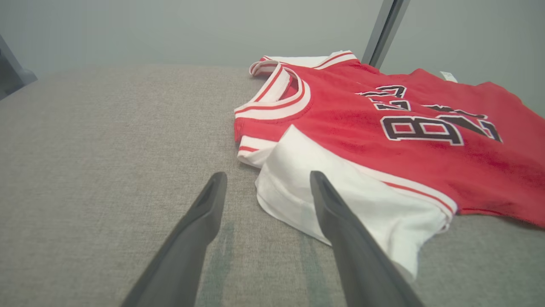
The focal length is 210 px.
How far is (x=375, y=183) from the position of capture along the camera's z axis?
13.4 centimetres

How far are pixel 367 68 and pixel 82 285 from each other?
39.9 cm

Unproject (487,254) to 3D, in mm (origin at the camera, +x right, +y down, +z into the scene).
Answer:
(144, 61, 133)

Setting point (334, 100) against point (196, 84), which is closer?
point (334, 100)

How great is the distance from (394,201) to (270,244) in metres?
0.081

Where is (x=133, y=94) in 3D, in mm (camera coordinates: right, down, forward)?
(-160, -80, 236)

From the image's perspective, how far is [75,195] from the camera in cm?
14.0

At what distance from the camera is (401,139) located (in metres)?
0.187

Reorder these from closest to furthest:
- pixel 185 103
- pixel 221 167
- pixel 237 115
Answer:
pixel 221 167 < pixel 237 115 < pixel 185 103

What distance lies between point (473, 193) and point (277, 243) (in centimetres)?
14.9

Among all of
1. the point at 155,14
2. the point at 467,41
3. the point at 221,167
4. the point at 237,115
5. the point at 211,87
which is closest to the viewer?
the point at 221,167

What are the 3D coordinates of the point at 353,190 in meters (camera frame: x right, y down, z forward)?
(0.050, 0.017, 0.130)

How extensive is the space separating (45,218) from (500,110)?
0.479m

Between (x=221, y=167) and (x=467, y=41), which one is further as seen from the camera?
(x=467, y=41)

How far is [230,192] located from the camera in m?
0.149

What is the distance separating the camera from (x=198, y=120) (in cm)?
20.4

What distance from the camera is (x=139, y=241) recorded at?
0.123 meters

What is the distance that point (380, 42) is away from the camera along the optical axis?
0.575 m

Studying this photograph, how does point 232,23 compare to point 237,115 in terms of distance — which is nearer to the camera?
point 237,115

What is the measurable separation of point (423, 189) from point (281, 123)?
12.0 centimetres

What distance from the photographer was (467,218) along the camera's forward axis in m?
0.149

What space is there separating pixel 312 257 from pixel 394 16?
2.184 ft

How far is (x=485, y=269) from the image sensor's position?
0.127m
